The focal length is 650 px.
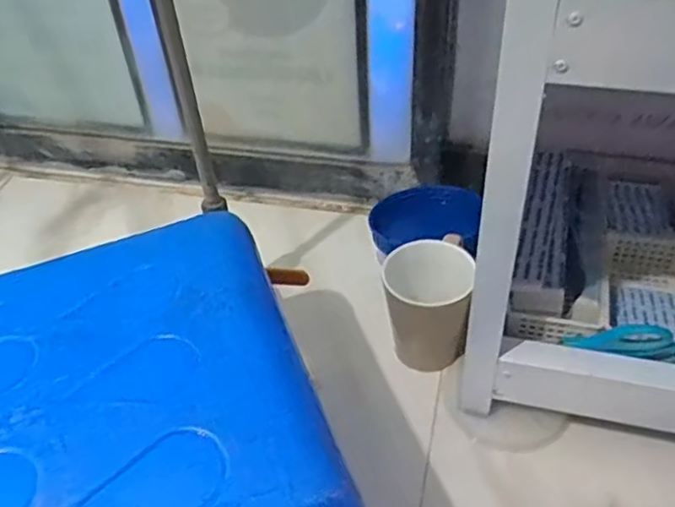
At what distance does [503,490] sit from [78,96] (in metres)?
0.638

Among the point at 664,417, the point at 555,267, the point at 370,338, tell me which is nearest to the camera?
the point at 664,417

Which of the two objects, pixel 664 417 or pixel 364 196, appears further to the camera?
pixel 364 196

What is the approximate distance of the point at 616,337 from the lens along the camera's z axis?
501mm

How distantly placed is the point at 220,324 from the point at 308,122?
0.373 meters

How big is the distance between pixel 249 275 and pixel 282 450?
14.1 cm

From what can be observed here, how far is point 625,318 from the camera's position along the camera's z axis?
1.778ft

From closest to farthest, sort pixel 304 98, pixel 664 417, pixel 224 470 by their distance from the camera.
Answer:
pixel 224 470 < pixel 664 417 < pixel 304 98

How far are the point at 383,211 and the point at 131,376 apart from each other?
363 millimetres

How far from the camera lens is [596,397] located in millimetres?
505

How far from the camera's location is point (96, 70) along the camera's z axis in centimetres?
75.0

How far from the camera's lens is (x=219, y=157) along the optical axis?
0.787 metres

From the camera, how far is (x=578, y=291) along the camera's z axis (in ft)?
1.778

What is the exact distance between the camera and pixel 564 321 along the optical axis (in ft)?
1.704

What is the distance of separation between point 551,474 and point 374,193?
363 mm

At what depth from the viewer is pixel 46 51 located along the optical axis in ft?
2.459

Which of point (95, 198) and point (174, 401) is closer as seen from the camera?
point (174, 401)

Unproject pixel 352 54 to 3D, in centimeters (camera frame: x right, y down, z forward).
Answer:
(1.5, -20.2, 65.9)

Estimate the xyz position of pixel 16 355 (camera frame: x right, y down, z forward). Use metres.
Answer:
(-0.201, 0.064, 0.407)

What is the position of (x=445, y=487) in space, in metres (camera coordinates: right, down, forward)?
(0.086, 0.186, 0.518)

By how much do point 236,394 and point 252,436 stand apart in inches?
1.09

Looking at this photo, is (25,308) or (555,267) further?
(555,267)

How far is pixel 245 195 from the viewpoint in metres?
0.802
